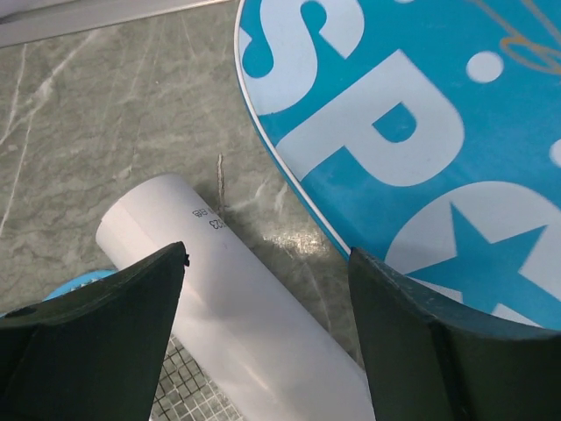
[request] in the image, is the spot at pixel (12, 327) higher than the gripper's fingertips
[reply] No.
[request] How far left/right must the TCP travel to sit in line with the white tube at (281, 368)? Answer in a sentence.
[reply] It comes to 0.008 m right.
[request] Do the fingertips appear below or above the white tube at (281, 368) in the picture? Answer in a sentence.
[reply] The fingertips appear above the white tube at (281, 368) in the picture.
